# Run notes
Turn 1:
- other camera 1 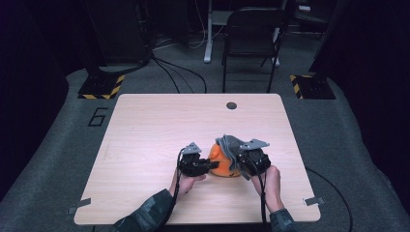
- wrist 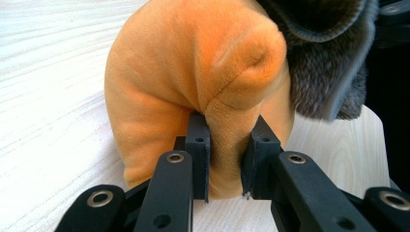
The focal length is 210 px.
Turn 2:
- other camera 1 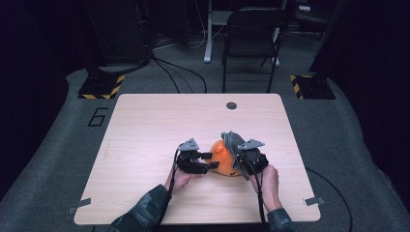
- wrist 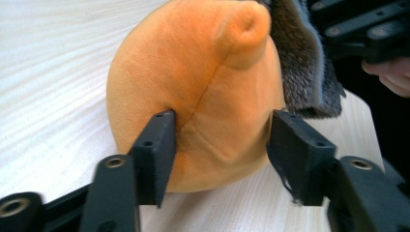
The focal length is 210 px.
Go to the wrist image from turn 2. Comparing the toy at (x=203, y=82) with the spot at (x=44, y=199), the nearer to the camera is the toy at (x=203, y=82).
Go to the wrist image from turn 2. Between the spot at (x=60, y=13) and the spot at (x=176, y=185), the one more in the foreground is the spot at (x=176, y=185).
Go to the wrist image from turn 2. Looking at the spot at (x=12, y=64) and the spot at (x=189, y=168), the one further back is the spot at (x=12, y=64).
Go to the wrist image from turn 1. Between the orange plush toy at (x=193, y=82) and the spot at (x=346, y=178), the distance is 23 cm.
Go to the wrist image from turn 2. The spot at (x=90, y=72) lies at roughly 21 cm from the camera.
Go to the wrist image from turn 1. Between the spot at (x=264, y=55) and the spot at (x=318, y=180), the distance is 4 cm.
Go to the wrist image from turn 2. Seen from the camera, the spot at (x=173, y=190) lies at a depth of 12 cm.
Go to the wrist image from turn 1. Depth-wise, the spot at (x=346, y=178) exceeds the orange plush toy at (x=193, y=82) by 14 cm.
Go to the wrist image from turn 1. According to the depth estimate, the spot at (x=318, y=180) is 6 cm from the camera.
